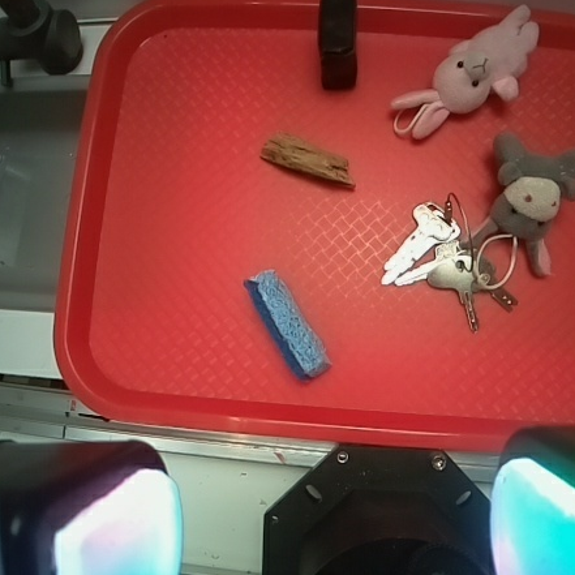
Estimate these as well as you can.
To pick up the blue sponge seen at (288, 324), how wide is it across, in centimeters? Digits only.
2.3
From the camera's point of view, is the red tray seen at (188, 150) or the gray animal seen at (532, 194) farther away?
red tray
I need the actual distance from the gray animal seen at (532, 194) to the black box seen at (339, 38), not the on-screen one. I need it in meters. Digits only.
0.154
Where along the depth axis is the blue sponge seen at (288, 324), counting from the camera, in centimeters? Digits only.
26.0
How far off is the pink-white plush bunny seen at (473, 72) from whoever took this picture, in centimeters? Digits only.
26.3
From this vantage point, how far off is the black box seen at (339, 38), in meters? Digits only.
0.263
